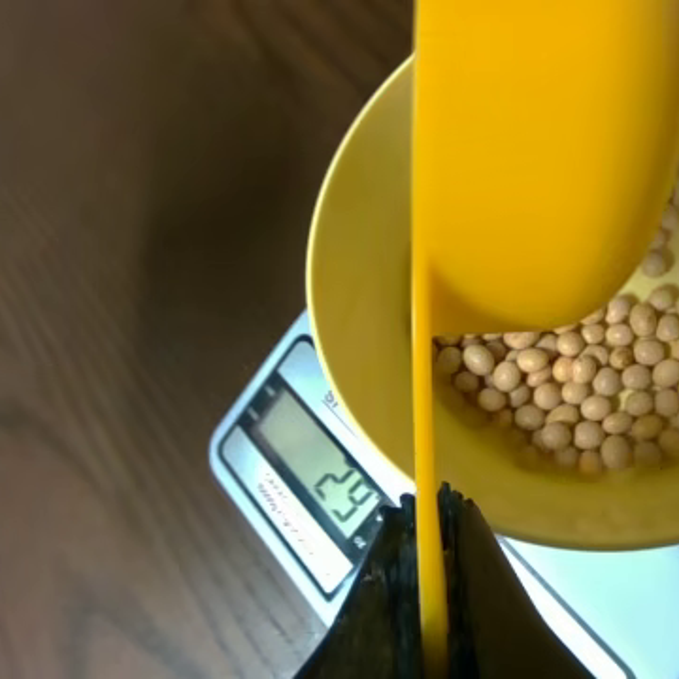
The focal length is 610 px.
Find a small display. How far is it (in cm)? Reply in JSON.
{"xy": [342, 491], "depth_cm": 19.4}
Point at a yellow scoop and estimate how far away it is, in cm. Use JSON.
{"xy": [553, 78], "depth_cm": 8.4}
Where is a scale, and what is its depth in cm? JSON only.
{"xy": [304, 478], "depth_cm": 20.0}
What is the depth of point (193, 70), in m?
0.297
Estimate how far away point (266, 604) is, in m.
0.213
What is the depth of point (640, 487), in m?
0.131
